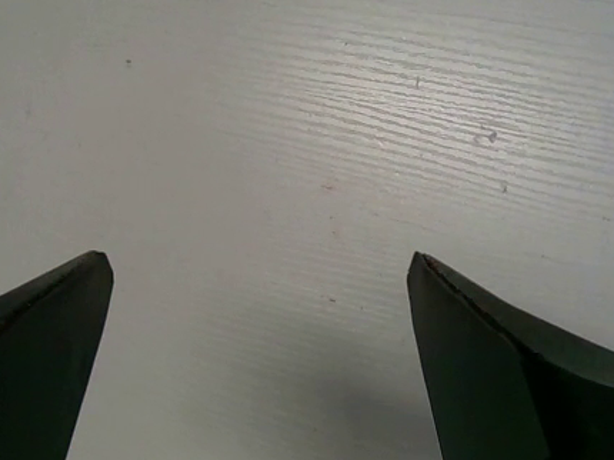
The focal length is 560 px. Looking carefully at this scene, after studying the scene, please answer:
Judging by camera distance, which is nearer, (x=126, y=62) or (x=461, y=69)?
(x=461, y=69)

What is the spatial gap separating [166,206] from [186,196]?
1.3 cm

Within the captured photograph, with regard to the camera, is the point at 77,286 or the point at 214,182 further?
the point at 214,182

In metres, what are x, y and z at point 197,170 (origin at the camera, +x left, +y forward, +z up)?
(0.055, 0.280, 0.030)

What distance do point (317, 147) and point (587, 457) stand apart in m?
0.209

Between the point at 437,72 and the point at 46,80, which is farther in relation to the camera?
the point at 46,80

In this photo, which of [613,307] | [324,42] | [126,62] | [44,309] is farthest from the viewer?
[126,62]

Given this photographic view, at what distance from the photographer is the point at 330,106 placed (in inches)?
10.28

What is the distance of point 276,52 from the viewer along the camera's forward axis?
268 millimetres

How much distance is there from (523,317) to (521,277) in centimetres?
14.8

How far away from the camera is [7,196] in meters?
0.314

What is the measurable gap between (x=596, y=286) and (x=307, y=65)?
0.158 meters

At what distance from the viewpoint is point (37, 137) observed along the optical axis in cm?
30.8

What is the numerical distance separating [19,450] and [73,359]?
0.027 meters

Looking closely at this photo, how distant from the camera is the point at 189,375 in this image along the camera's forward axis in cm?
28.4

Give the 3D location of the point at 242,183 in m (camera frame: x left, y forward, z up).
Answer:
(0.032, 0.274, 0.023)

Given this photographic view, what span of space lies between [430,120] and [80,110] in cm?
18.7

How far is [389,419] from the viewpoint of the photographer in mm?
257

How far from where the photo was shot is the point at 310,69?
10.36 inches

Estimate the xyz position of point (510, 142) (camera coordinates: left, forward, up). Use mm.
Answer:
(-86, 240, 37)

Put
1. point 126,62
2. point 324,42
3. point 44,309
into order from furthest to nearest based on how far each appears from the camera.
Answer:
point 126,62, point 324,42, point 44,309

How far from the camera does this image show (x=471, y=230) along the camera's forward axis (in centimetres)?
24.5

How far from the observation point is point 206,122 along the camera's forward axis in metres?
0.279
